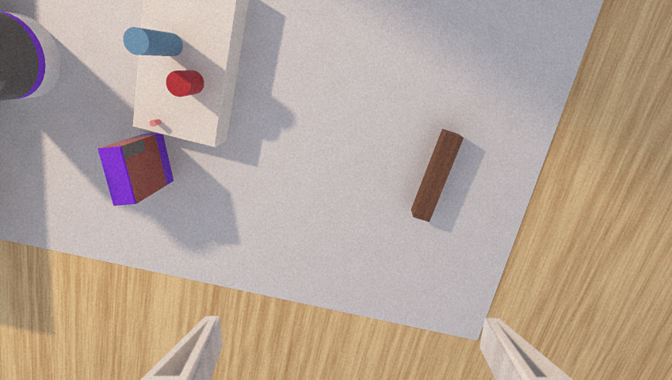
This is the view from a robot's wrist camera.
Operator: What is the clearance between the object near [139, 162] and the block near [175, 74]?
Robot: 0.005 meters.
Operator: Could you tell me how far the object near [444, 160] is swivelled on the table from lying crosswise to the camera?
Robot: 73 degrees.
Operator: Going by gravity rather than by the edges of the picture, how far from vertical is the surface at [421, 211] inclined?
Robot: 89 degrees.
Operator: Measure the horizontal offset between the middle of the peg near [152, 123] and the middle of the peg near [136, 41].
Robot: 0.052 meters.
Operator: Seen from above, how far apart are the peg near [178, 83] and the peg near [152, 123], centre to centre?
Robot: 0.037 meters.
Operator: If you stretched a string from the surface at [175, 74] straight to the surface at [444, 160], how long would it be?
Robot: 0.182 meters.
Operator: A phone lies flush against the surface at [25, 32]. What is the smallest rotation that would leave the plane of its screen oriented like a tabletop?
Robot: 90 degrees.
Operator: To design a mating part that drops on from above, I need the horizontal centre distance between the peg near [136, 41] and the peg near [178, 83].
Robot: 0.026 meters.
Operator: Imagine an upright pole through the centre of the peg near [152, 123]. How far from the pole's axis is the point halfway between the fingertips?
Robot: 0.144 meters.
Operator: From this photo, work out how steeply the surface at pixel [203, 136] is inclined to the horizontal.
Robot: 0 degrees.
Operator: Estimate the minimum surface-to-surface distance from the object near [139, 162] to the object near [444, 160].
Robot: 0.184 meters.
